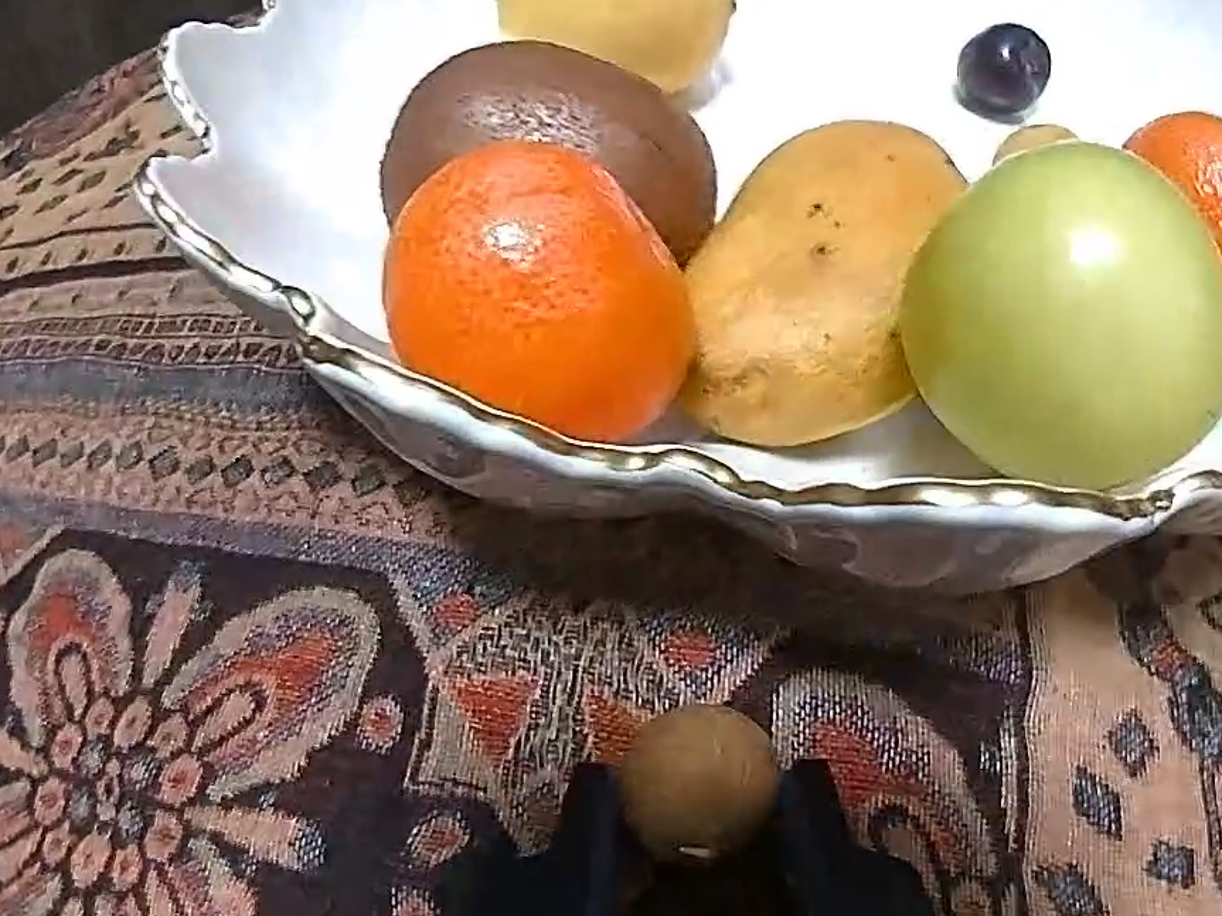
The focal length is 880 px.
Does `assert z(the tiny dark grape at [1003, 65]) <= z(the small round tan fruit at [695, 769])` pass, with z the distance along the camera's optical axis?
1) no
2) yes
1
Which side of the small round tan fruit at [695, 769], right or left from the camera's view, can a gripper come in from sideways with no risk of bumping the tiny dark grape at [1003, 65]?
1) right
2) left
2
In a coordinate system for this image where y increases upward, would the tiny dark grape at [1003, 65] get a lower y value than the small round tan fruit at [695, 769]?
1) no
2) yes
1
